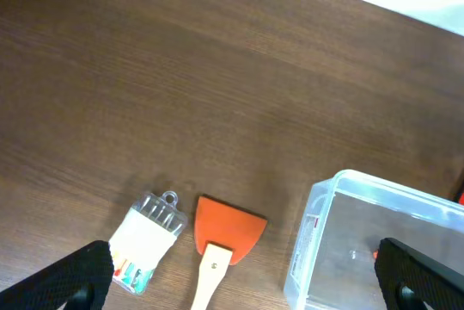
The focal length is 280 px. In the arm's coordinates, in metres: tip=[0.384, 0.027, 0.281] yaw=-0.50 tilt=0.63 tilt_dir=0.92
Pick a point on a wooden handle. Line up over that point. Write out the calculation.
Wooden handle: pixel (216, 259)
Where the gripper would land: (221, 215)
Error right in the image ~ -0.006 m
Error up in the image ~ -0.056 m
Image right, in the arm's axes = (cos(yaw), sin(yaw)) = (cos(-0.50), sin(-0.50)) = (0.878, -0.479)
Image up, in the arm's axes = (-sin(yaw), cos(yaw)) = (0.479, 0.878)
Move = error right * image right + error up * image up = -0.006 * (0.878, -0.479) + (-0.056) * (0.479, 0.878) = (-0.032, -0.046) m
Goal = tip + move = (0.384, 0.027) + (-0.032, -0.046) = (0.352, -0.019) m
Distance to move = sqrt((-0.032)**2 + (-0.046)**2) = 0.056 m
Lined up already (within 0.02 m)? 0.056 >= 0.02, so no
